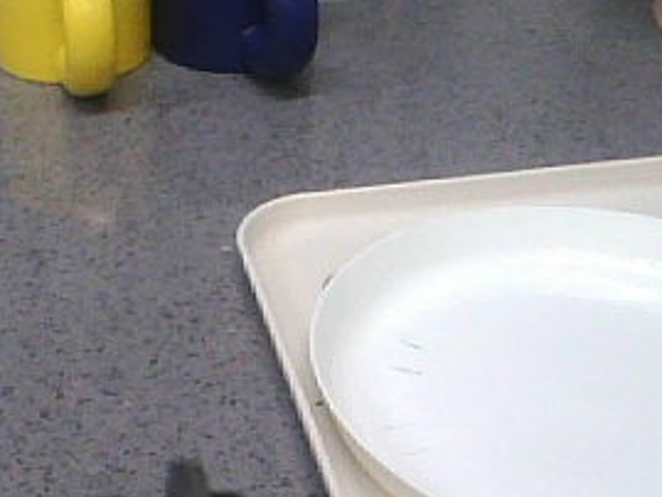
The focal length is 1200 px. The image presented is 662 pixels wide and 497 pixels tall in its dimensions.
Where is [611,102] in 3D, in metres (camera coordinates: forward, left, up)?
(0.613, -0.133, 0.070)

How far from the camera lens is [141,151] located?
0.554 m

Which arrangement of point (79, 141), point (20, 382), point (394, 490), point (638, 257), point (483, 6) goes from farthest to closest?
point (483, 6) → point (79, 141) → point (638, 257) → point (20, 382) → point (394, 490)

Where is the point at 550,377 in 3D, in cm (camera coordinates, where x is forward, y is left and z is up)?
(41.9, -7.3, -4.4)

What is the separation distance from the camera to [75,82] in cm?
57.5

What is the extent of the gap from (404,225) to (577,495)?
16.0 centimetres

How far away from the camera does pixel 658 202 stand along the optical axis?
1.721 feet

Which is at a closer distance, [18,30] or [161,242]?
[161,242]

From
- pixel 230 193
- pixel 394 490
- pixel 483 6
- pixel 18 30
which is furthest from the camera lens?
pixel 483 6

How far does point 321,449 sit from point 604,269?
15.8cm

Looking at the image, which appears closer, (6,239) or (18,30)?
(6,239)

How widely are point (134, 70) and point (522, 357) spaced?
294 millimetres

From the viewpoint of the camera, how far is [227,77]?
2.052 feet

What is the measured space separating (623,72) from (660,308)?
216 mm

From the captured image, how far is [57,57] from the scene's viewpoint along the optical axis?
0.598 m

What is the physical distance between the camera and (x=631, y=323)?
1.473ft

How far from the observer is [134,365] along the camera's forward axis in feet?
1.366

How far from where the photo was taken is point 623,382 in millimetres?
419

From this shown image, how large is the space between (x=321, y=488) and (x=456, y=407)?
59mm

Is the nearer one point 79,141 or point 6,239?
point 6,239

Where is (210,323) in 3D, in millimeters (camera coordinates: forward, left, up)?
(440, 44, -27)

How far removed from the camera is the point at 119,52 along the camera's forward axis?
610mm

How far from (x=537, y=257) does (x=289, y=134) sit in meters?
0.148
